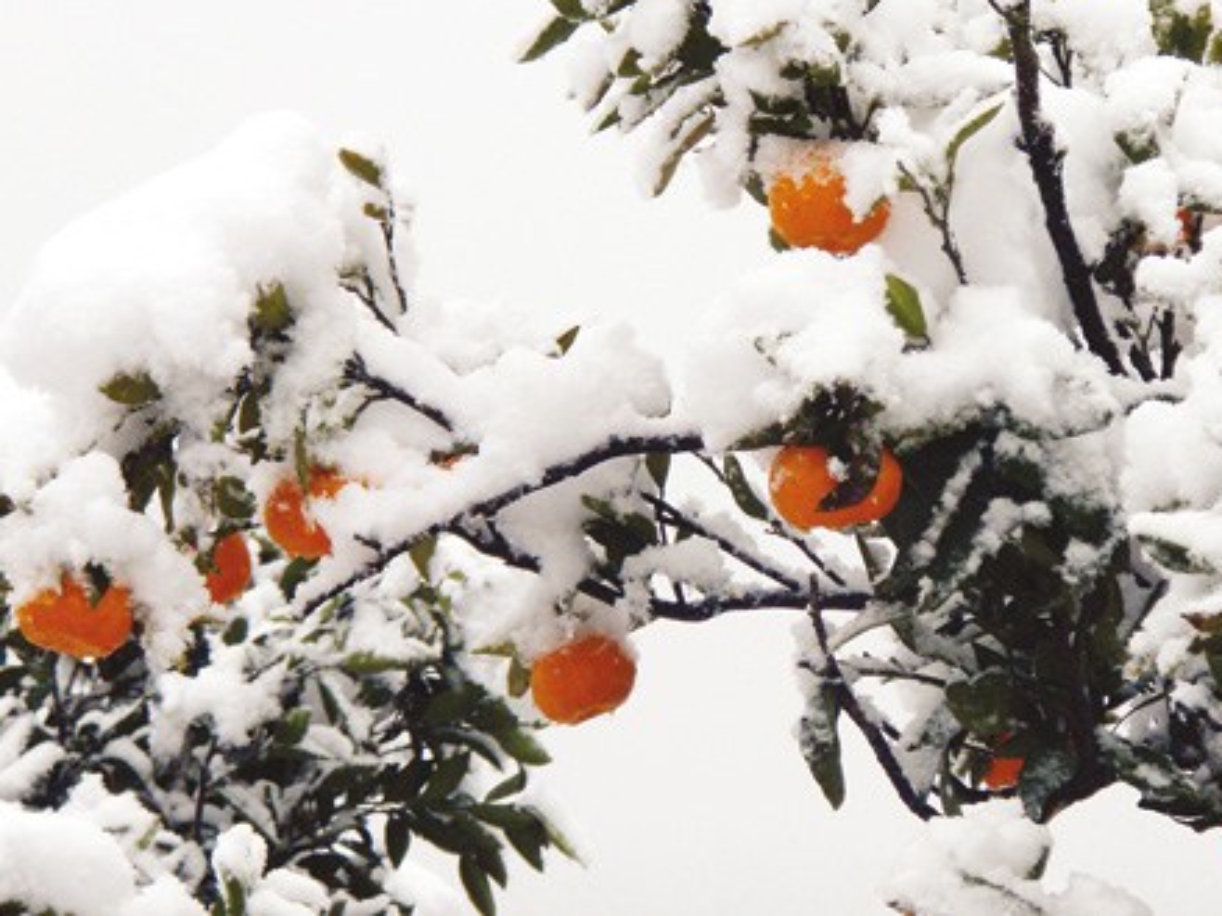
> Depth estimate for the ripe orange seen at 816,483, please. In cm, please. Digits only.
119.8
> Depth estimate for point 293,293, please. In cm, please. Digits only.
128.5
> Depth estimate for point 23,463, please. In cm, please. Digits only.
124.4
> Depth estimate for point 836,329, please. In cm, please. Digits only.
119.0
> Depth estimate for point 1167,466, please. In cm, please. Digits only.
113.9
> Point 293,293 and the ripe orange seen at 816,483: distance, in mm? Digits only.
313
